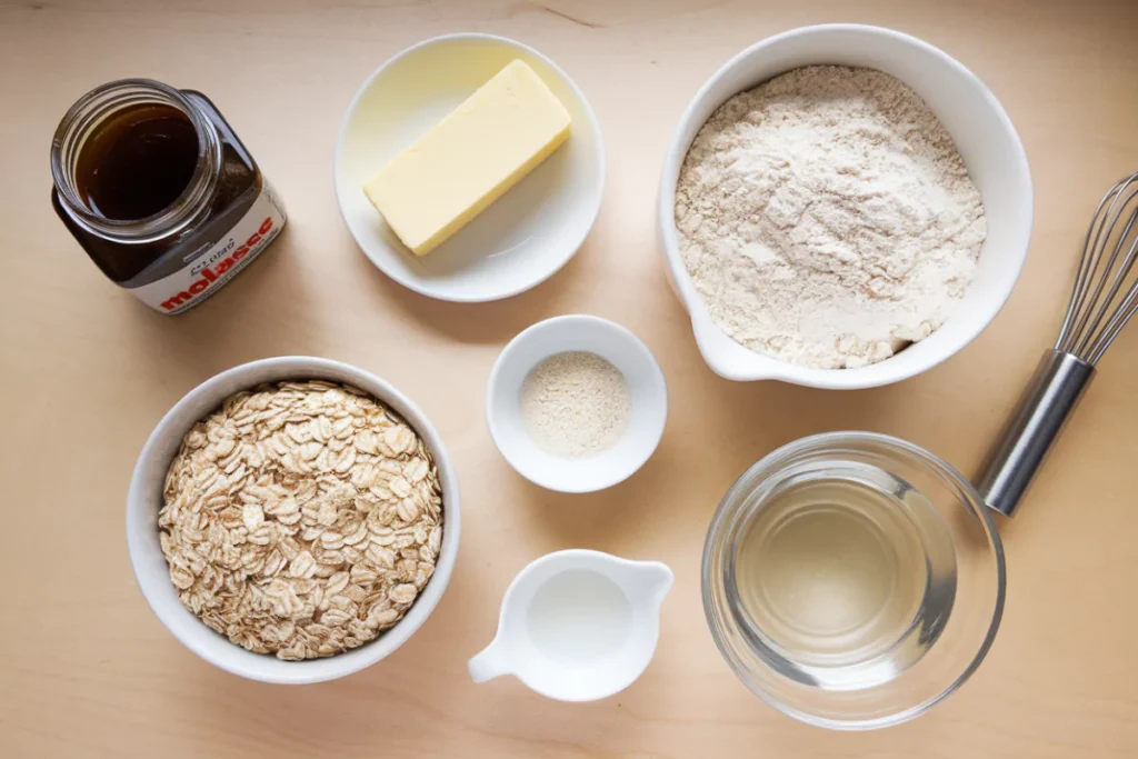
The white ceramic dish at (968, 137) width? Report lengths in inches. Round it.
7 in
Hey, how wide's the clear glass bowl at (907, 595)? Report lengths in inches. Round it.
6 in
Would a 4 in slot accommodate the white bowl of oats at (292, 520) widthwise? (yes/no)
no
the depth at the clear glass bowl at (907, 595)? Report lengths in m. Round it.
0.62 m
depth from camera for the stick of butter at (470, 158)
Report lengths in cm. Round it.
63 cm
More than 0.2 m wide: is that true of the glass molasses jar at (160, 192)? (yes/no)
no
